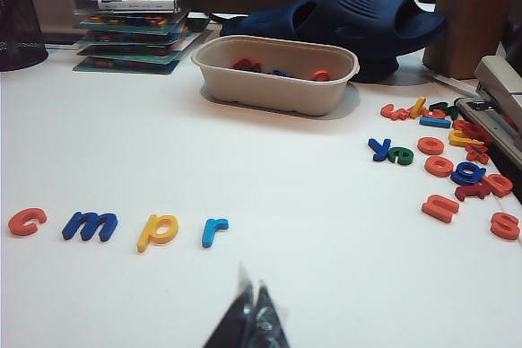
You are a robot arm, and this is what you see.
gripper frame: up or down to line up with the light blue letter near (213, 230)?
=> In the gripper's own frame, the vertical direction toward the light blue letter near (213, 230) is down.
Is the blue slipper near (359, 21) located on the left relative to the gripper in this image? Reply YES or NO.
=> NO
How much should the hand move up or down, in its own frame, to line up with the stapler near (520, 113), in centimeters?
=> In gripper coordinates, the vertical correction needed to align with the stapler near (520, 113) is 10.0 cm down.
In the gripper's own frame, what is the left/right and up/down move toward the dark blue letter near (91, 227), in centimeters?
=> In the end effector's frame, pointing the fingers straight at the dark blue letter near (91, 227) calls for a shift of 14.0 cm left and 13.0 cm down.
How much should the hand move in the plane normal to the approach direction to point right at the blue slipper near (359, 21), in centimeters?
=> Aligning the claw with the blue slipper near (359, 21) in gripper coordinates takes 8.1 cm right and 5.9 cm down.
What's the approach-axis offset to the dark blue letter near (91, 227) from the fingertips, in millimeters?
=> Approx. 153 mm.
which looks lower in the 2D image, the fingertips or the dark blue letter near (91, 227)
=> The fingertips are lower in the 2D image.
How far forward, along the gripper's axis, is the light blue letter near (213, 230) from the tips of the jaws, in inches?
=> Approx. 6.0 in.
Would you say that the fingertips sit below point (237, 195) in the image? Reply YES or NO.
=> YES.
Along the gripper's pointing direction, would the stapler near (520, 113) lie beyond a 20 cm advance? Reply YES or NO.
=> YES
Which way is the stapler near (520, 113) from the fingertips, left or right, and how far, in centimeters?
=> 21.5 cm right to line up with the stapler near (520, 113).
